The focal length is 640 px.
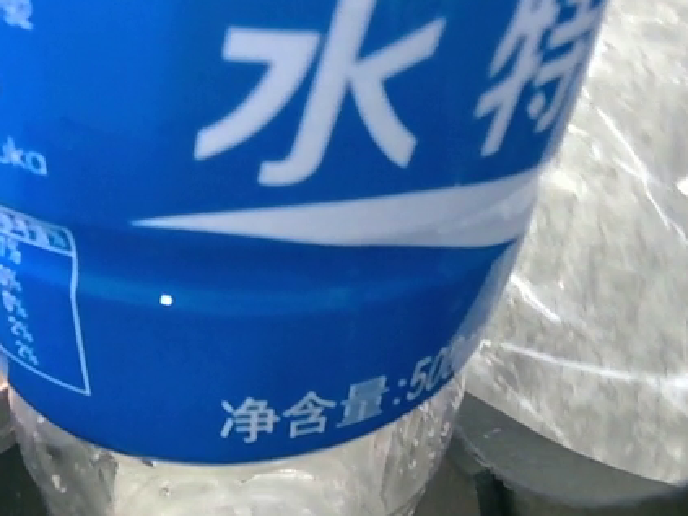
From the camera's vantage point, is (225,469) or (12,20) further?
(225,469)

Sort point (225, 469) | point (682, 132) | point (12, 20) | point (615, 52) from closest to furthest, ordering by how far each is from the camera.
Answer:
point (12, 20), point (225, 469), point (682, 132), point (615, 52)

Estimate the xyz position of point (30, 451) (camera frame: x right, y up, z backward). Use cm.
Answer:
(-3.9, -2.4, -7.4)

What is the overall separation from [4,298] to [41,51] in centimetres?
2.4

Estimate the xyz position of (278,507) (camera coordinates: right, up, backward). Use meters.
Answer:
(-0.007, -0.027, -0.067)

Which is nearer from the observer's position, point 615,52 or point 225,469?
point 225,469

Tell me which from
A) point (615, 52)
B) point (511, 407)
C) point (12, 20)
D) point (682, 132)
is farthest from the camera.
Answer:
point (615, 52)

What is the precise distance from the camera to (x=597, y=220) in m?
0.284

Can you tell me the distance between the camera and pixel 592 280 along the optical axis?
27.2cm

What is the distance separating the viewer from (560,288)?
0.273 metres

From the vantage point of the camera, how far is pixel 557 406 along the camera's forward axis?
0.252m

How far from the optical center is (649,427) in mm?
241

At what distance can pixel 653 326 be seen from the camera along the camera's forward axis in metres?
0.258

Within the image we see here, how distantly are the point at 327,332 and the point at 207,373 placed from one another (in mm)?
11

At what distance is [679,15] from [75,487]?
1.150 ft

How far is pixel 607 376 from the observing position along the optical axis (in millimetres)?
253

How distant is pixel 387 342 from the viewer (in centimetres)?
5.7

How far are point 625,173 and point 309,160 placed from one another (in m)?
0.278

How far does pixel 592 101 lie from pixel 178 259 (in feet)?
0.998

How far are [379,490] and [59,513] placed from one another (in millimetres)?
41

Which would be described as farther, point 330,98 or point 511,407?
point 511,407

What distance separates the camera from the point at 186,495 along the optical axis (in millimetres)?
64

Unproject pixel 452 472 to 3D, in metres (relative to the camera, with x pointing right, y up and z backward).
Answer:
(0.013, -0.027, -0.080)
